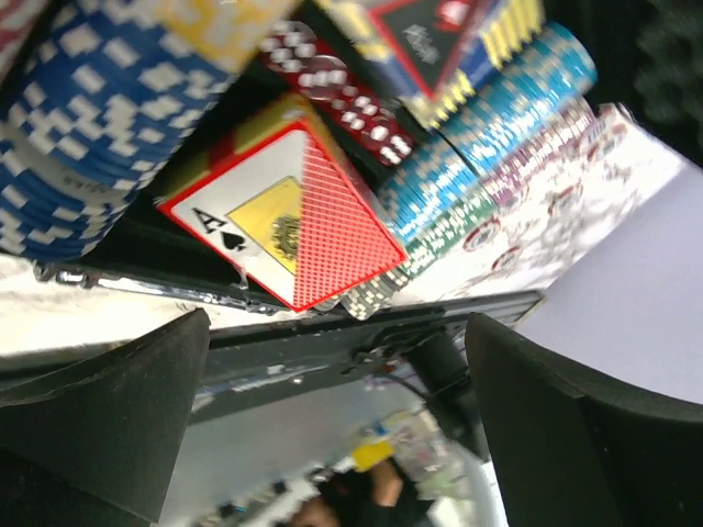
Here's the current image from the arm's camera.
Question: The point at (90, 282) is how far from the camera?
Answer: That's 16.2 centimetres.

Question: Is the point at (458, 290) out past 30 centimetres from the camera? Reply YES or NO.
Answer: YES

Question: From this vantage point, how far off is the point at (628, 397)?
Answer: The depth is 7.4 centimetres.

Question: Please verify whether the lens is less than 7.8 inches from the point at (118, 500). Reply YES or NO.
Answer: YES

